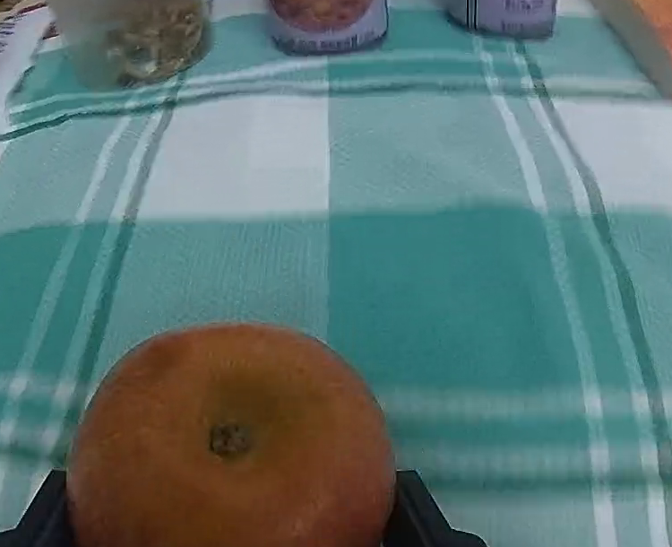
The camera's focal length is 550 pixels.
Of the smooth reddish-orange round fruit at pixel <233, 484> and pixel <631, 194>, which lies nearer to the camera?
The smooth reddish-orange round fruit at pixel <233, 484>.

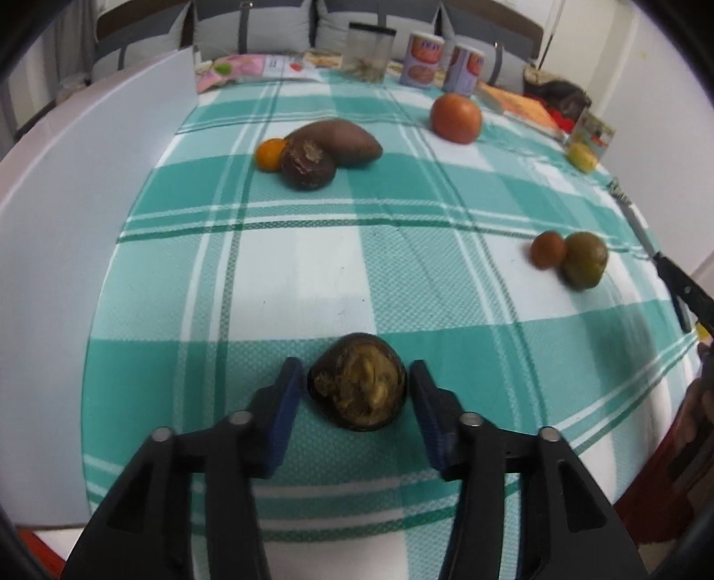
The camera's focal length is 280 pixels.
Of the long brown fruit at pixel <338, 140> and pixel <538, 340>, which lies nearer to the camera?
Pixel <538, 340>.

